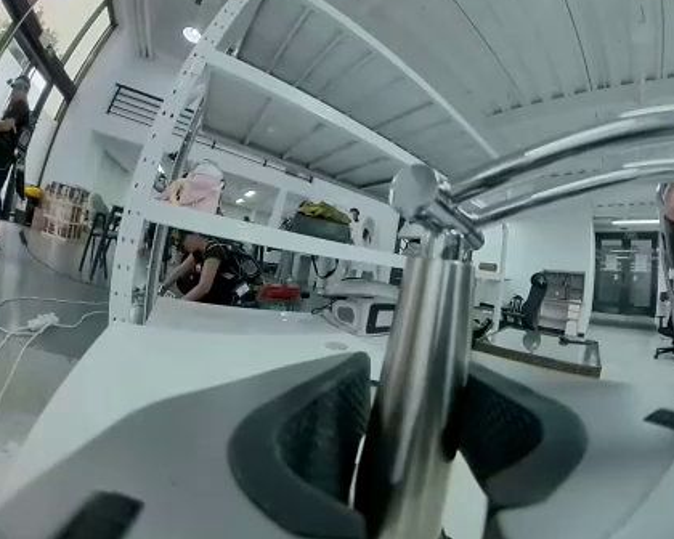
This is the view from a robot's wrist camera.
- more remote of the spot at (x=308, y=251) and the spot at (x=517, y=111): the spot at (x=517, y=111)
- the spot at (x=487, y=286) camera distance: 16.1 feet
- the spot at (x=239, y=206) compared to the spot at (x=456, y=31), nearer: the spot at (x=456, y=31)
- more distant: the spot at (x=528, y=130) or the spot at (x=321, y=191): the spot at (x=321, y=191)
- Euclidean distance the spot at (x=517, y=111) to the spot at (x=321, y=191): 14.4 feet
